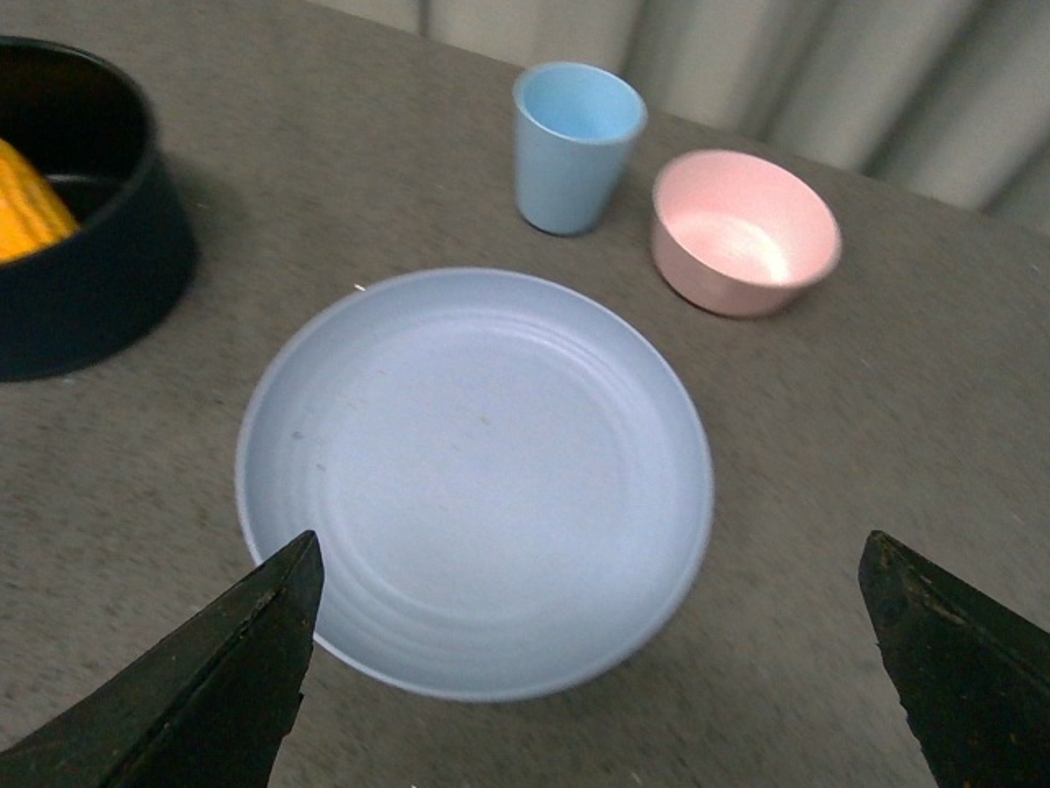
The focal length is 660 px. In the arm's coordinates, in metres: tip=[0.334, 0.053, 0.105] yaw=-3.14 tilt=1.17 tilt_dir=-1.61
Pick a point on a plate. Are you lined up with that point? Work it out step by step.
Plate: pixel (489, 452)
Going straight down, the gripper lands at: (485, 755)
Error right in the picture ≈ -0.005 m
Error up in the picture ≈ 0.133 m
Picture right, in the arm's axes = (cos(yaw), sin(yaw)) = (cos(-3.14), sin(-3.14)) = (-1.000, -0.002)
Picture up, in the arm's axes = (-sin(yaw), cos(yaw)) = (0.002, -1.000)
Move = error right · picture right + error up · picture up = -0.005 · (-1.000, -0.002) + 0.133 · (0.002, -1.000) = (0.005, -0.133) m
Target = tip + move = (0.334, 0.053) + (0.005, -0.133) = (0.339, -0.080) m
Distance to move = √(0.005² + (-0.133)²) = 0.133 m
Lined up (within 0.02 m)? 0.133 ≥ 0.02, so no
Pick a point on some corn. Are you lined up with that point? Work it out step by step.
Corn: pixel (38, 220)
Going straight down, the gripper lands at: (485, 755)
Error right in the picture ≈ -0.240 m
Error up in the picture ≈ 0.222 m
Picture right, in the arm's axes = (cos(yaw), sin(yaw)) = (cos(-3.14), sin(-3.14)) = (-1.000, -0.002)
Picture up, in the arm's axes = (-sin(yaw), cos(yaw)) = (0.002, -1.000)
Move = error right · picture right + error up · picture up = -0.240 · (-1.000, -0.002) + 0.222 · (0.002, -1.000) = (0.240, -0.222) m
Target = tip + move = (0.334, 0.053) + (0.240, -0.222) = (0.574, -0.169) m
Distance to move = √(0.240² + (-0.222)²) = 0.327 m
Lined up (within 0.02 m)? 0.327 ≥ 0.02, so no
